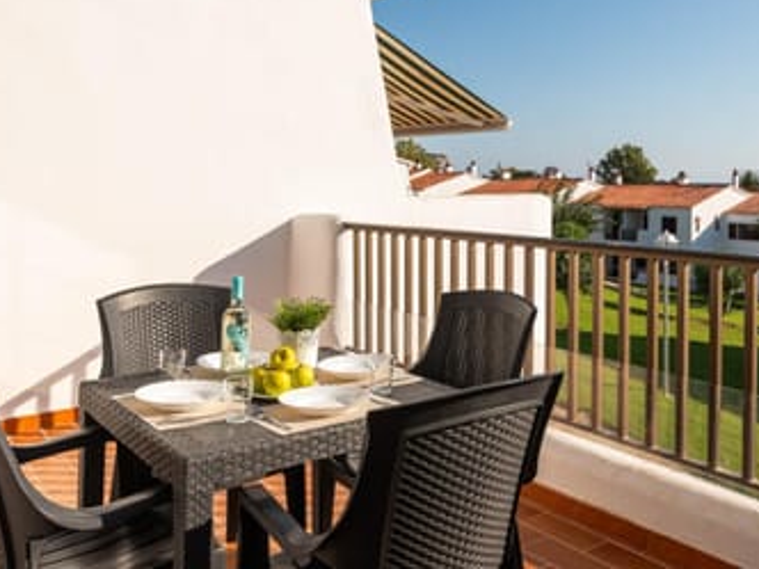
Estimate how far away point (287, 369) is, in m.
2.308
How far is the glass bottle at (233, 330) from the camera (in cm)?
239.5
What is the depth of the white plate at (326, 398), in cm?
217.2
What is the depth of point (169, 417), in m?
2.067
